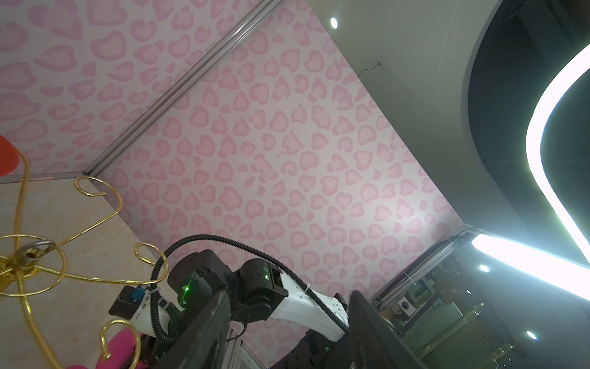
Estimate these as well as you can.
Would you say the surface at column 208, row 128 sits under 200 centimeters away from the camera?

Yes

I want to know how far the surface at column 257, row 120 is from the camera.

Around 74 centimeters

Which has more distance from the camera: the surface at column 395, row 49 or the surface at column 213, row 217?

The surface at column 395, row 49

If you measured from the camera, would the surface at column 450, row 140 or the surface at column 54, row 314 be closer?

The surface at column 54, row 314

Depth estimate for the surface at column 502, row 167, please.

Around 202 centimeters

